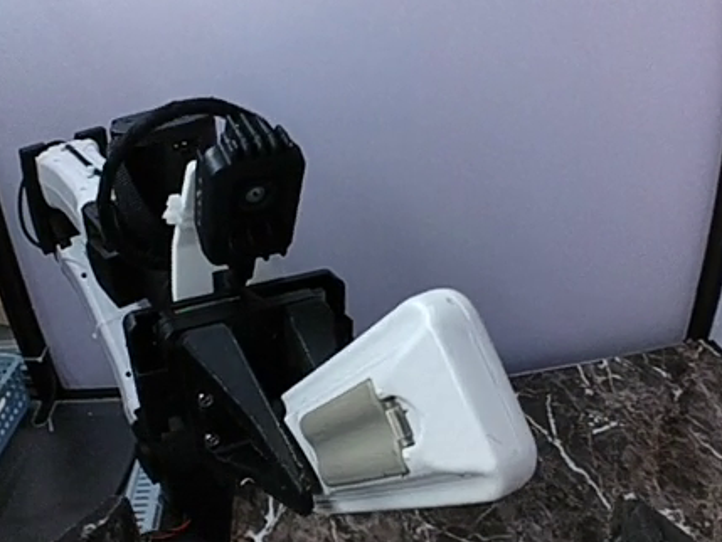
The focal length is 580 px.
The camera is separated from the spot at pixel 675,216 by 75.1 centimetres.
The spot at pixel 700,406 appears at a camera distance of 66.8 centimetres.
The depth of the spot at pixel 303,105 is 62.5 centimetres.
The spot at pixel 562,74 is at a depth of 63.9 centimetres.
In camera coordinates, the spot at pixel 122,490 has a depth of 61.0 centimetres.
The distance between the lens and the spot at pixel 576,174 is 70.0 centimetres.
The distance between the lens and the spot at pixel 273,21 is 57.7 centimetres.
